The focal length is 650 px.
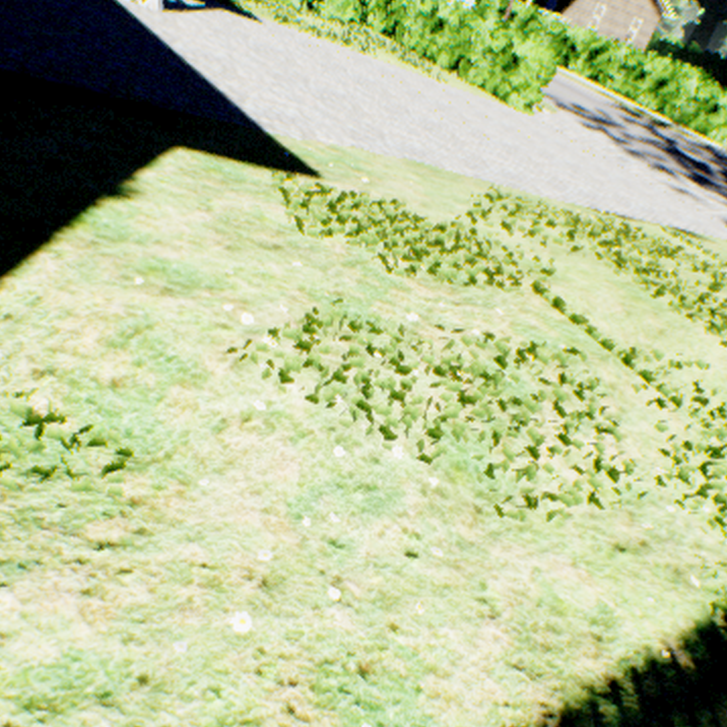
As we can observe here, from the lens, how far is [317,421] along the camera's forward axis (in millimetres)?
3847

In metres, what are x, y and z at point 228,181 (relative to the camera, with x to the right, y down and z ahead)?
(-1.27, -1.66, 6.37)

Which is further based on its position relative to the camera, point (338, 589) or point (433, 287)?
point (433, 287)

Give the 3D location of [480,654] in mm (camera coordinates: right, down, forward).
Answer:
(587, 1469, 3105)

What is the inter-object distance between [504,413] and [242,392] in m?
1.92

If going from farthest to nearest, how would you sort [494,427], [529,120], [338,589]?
[529,120] > [494,427] > [338,589]

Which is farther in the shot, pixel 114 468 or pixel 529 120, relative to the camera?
pixel 529 120

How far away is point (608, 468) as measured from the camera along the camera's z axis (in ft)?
15.8

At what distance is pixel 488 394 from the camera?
4.65 metres

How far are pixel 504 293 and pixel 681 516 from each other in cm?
250

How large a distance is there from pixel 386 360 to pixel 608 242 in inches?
224

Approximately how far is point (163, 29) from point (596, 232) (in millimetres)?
7689

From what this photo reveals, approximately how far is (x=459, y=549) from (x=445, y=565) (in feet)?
0.63

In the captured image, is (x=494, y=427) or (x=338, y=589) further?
(x=494, y=427)

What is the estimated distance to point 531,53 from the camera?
23.4 meters

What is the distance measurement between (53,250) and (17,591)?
8.53ft

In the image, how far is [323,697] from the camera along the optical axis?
102 inches

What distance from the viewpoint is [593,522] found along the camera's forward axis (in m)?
4.37

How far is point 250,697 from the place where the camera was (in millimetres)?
2493

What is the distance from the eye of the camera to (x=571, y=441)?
4.81m

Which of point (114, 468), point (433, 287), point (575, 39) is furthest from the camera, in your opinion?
point (575, 39)

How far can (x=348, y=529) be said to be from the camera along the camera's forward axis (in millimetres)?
3554

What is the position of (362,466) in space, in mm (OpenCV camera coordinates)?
(-5, 616, 3763)
